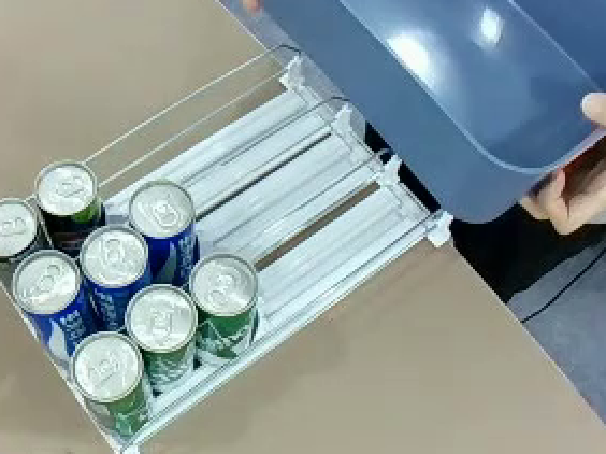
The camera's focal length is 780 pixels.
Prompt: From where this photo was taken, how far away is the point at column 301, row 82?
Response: About 81.7 cm

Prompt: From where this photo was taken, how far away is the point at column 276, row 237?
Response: About 73.4 cm

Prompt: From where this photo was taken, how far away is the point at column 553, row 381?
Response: About 71.0 cm

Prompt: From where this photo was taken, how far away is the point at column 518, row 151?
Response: About 55.5 cm

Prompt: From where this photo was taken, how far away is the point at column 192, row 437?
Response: About 64.6 cm

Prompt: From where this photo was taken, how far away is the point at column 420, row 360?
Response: About 70.2 cm

